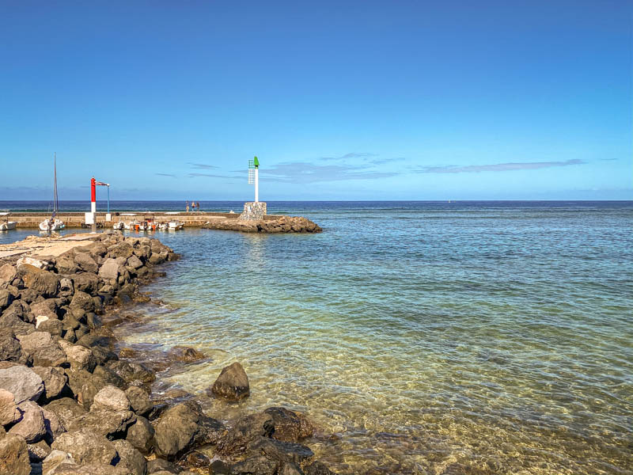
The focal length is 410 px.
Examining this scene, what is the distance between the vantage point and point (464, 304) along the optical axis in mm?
16125

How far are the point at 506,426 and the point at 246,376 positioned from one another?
17.5ft

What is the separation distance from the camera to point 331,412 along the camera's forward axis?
27.2 ft

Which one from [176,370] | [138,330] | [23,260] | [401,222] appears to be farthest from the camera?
[401,222]

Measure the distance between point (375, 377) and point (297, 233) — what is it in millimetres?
42094

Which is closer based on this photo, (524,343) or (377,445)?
(377,445)

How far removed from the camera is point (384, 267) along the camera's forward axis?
24828 mm

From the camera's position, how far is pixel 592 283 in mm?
19859

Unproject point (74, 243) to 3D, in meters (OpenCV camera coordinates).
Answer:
(-17.09, 0.42, 29.28)

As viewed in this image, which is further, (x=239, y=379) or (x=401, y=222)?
(x=401, y=222)

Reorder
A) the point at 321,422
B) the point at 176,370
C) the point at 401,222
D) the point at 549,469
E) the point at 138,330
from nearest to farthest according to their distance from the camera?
the point at 549,469 < the point at 321,422 < the point at 176,370 < the point at 138,330 < the point at 401,222

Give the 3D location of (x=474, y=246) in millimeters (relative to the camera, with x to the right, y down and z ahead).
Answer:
(13749, 793, 36062)

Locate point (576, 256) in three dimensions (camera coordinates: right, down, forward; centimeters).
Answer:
(1840, 132, 2931)

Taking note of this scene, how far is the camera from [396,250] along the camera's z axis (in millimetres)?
33344

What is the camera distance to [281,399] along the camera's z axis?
8.83m

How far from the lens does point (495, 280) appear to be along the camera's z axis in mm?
20781

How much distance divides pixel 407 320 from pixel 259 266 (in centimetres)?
1380

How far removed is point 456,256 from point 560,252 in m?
8.82

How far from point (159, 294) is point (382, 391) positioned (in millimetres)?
12966

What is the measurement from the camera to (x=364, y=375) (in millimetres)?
9969

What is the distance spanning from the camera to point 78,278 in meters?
16.7

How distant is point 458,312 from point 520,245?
25.9 metres

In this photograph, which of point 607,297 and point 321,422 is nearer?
point 321,422
